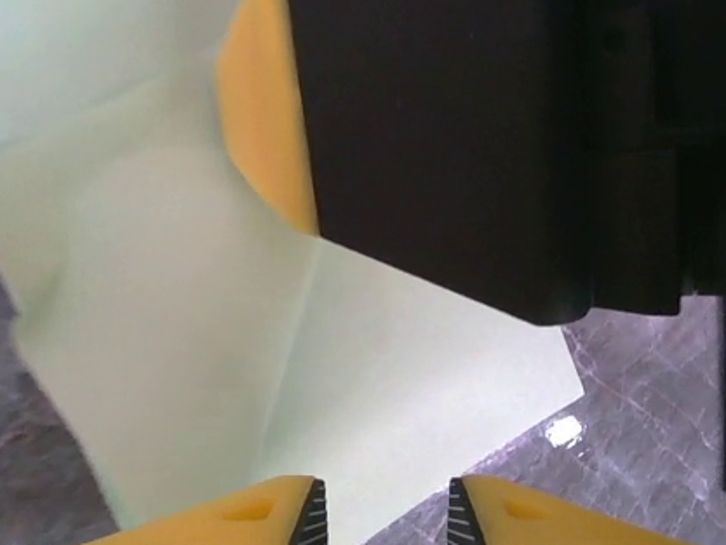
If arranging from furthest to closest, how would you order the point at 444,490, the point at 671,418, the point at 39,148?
the point at 671,418, the point at 444,490, the point at 39,148

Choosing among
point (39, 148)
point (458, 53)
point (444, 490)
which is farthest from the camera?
point (444, 490)

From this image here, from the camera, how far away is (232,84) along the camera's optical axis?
0.11 meters

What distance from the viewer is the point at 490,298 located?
0.265ft

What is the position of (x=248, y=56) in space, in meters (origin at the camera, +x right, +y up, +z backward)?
(-0.016, 0.030, -0.094)

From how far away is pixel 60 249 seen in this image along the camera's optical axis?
0.12 m

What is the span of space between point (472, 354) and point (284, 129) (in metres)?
0.07

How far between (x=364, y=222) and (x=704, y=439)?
0.12 meters

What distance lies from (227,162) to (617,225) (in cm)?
7.3

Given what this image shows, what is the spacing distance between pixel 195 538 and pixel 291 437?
0.06m

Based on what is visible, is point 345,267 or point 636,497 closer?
point 345,267

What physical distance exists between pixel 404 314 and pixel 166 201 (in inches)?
1.98

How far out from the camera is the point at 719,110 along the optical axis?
68 millimetres

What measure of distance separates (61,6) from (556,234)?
91 millimetres

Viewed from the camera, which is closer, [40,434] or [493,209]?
[493,209]

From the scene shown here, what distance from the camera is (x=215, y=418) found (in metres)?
0.12

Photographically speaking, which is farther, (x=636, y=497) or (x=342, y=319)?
(x=636, y=497)

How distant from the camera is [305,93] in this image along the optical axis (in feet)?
0.28

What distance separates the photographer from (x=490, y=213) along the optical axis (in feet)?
0.25

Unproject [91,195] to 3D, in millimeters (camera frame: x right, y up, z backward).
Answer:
(-46, 13, -116)

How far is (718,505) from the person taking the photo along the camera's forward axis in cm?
16.7

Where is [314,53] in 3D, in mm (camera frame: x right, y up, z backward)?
(-6, 27, -84)

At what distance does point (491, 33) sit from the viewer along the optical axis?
7.0cm
